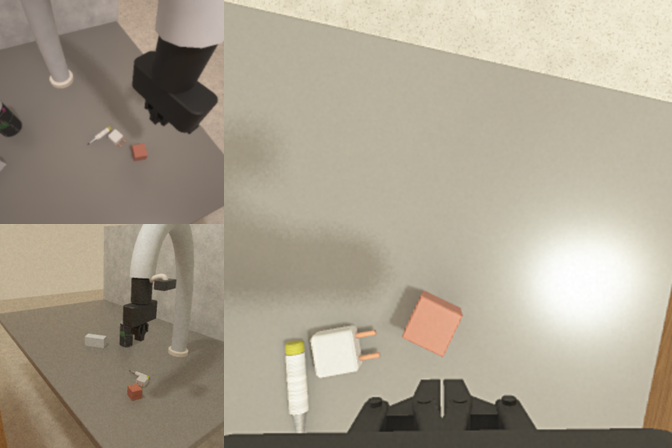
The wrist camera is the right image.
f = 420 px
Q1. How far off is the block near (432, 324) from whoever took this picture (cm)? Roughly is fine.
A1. 33

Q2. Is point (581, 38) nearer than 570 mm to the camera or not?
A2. No.

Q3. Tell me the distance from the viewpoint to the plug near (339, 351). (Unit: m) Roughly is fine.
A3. 0.34

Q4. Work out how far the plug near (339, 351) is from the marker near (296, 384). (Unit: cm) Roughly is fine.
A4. 5

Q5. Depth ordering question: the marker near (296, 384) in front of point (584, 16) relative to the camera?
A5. Yes.

